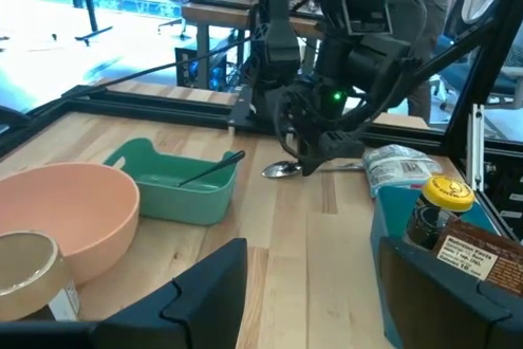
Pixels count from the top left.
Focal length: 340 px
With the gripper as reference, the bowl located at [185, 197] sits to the left.
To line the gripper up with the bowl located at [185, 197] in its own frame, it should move 12.6 centimeters left and 8.0 centimeters down.
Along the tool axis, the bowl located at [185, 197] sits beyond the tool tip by 26.4 centimeters.
